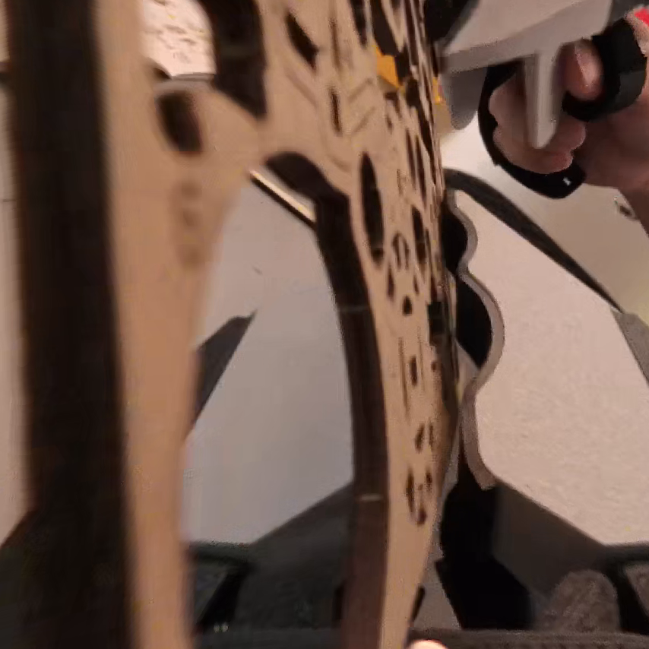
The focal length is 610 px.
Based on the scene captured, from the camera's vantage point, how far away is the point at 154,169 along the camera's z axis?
0.109 ft

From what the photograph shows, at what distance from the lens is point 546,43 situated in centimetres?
16.1

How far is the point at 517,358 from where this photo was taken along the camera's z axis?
0.278ft

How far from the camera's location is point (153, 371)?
0.118 ft

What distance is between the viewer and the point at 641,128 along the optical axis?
9.38 inches

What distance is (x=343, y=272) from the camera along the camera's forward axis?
0.058m

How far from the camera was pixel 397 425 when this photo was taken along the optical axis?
0.210 feet
